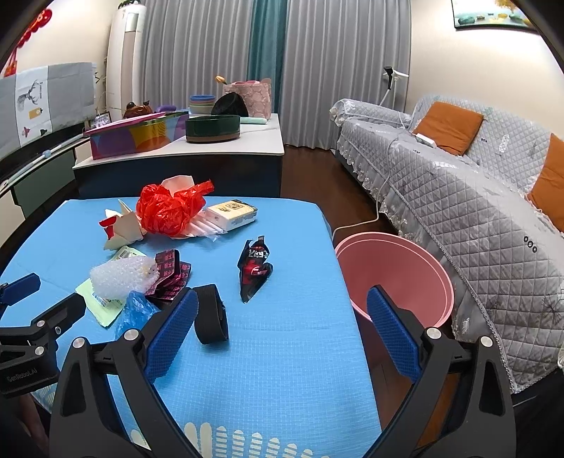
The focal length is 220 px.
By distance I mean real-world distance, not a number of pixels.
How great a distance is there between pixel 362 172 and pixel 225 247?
108.7 cm

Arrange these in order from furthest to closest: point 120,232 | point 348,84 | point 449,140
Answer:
point 348,84 > point 449,140 > point 120,232

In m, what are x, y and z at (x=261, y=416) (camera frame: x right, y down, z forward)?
(-0.017, 0.158, 0.134)

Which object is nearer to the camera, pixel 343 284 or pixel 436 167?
pixel 343 284

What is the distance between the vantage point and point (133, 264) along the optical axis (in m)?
0.204

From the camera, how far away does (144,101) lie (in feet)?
5.504

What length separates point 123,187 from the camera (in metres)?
0.418

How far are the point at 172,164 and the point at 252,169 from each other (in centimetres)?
17.4

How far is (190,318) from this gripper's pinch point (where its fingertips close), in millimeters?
59

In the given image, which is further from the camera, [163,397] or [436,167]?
[436,167]

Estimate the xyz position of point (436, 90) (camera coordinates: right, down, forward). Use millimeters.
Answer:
(1380, -1255, 1239)

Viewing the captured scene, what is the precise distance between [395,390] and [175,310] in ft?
1.881

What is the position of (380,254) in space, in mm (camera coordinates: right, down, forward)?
(219, 51, 446)

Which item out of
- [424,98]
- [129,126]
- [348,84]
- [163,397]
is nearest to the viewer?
[163,397]

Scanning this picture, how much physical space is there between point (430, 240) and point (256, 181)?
1.939 ft

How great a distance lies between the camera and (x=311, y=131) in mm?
2096

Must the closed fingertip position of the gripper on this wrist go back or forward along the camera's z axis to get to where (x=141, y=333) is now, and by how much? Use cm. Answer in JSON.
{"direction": "back", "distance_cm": 6.7}

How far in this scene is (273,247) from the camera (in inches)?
12.74

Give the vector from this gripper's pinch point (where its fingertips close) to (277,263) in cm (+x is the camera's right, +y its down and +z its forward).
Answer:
(-0.7, 0.8, 16.8)

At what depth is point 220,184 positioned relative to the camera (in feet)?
1.417

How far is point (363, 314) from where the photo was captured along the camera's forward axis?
264 millimetres

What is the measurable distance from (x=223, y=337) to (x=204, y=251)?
158 mm

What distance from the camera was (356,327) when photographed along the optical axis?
0.218 m

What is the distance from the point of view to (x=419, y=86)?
1.479 m

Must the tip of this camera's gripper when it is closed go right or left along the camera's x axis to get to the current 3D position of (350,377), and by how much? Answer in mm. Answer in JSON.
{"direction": "right", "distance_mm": 66}

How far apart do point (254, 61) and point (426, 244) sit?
6.886 ft

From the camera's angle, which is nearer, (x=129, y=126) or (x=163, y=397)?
(x=163, y=397)
